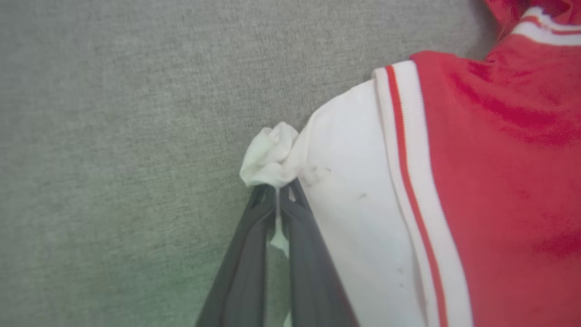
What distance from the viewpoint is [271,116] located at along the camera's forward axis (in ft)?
0.336

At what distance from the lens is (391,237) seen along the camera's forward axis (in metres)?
0.093

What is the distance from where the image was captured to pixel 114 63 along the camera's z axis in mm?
99

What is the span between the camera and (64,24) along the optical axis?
9.9 cm

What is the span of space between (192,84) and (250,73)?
2.7cm

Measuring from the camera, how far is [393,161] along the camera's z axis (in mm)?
97

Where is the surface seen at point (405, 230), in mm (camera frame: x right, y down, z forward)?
(50, 32, 93)

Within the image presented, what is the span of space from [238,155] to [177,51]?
5.7 cm

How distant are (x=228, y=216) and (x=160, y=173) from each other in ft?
0.114

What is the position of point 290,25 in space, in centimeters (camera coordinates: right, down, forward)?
(0.1, -6.5, 10.9)

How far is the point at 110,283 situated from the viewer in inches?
3.55

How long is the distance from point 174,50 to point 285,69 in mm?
52

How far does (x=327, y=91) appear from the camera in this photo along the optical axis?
10.7 cm

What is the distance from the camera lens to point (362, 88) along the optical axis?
4.18 inches

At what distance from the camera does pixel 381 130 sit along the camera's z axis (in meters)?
0.101

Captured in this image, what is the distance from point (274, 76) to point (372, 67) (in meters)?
0.050

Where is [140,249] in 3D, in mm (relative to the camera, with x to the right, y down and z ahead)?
(-63, 40, 92)

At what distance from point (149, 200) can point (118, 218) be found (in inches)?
0.59
